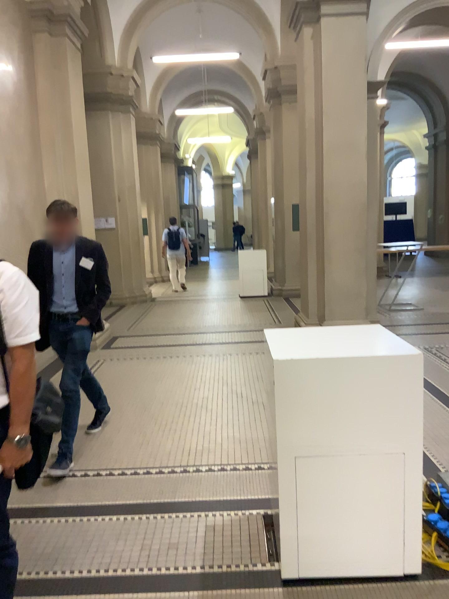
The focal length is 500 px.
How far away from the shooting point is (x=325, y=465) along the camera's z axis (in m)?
2.09

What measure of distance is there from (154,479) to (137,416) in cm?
104

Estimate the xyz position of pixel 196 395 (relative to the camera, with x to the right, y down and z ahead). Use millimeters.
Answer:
(-243, 920, 4484)

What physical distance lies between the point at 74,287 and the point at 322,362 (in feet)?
6.71

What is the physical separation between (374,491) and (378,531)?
0.59 ft

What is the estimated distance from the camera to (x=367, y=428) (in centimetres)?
206

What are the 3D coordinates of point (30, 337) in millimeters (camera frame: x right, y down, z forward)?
(-672, 153, 1737)

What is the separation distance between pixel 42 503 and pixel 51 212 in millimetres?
1757

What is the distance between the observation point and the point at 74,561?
2332 mm

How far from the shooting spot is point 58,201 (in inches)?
130

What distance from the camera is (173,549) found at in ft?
7.85

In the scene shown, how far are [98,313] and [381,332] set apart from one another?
2014 mm

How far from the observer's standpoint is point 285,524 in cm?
215

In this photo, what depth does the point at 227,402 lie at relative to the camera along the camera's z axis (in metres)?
4.28

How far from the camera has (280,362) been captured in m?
2.06

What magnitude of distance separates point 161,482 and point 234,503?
502mm

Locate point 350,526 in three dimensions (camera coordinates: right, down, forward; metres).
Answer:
(0.54, 0.99, 2.12)

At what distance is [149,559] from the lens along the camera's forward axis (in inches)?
91.7
